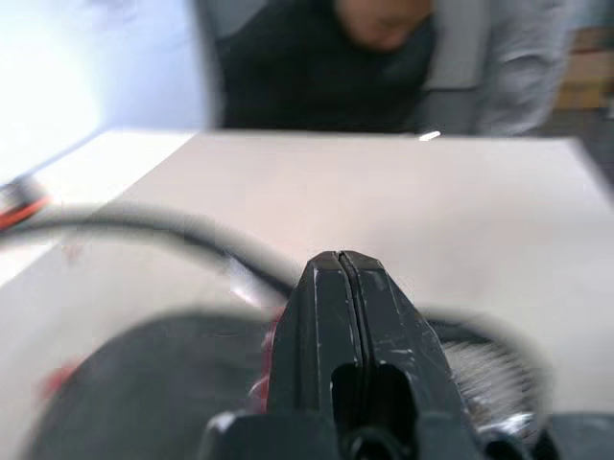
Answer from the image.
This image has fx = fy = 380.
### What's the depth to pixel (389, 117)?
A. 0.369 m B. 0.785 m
B. 0.785 m

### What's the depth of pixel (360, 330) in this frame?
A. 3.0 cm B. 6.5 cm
B. 6.5 cm

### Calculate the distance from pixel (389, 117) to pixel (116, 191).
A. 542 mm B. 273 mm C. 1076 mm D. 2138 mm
A. 542 mm

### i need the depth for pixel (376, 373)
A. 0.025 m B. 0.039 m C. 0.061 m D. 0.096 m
C. 0.061 m

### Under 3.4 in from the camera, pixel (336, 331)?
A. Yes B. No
A. Yes

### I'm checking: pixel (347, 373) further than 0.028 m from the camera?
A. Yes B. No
A. Yes

